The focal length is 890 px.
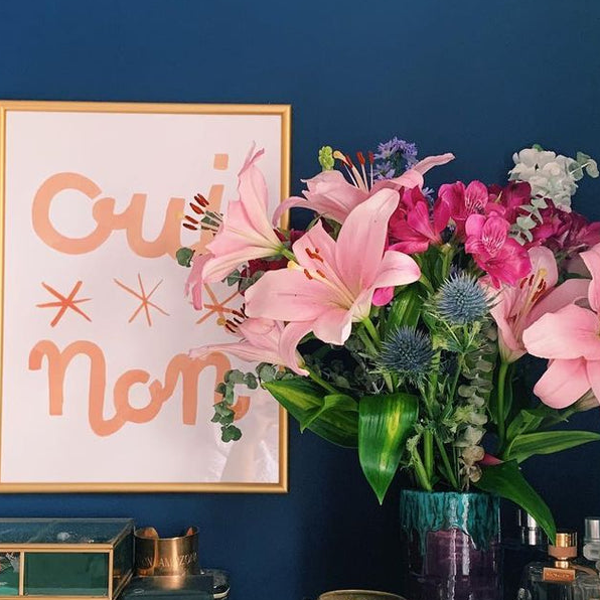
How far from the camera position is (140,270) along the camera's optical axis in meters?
1.26

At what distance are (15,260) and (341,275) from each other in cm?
55

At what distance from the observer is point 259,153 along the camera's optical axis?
1.05m

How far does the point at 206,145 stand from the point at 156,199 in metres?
0.11

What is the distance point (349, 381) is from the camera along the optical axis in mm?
1114

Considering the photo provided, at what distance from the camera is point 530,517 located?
3.60ft

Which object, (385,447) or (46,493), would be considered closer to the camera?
(385,447)

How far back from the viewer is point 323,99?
130cm

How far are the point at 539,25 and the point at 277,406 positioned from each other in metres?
0.67

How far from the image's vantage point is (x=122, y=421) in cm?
125

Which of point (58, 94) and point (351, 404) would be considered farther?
point (58, 94)

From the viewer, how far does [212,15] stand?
4.29 ft

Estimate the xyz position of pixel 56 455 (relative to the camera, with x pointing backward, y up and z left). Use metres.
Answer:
(-1.24, -0.22, 0.34)

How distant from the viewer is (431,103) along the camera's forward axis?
1306 mm

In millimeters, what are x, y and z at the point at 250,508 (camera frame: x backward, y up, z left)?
(-1264, -299, 71)

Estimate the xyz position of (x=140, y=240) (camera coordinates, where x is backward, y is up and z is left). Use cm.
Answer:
(-126, 8, 23)

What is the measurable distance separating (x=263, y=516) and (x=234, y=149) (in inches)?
20.7

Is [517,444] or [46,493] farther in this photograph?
[46,493]

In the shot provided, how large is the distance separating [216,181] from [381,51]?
0.31m

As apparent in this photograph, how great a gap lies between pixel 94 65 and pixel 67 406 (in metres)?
0.49

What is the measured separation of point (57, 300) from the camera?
1259mm
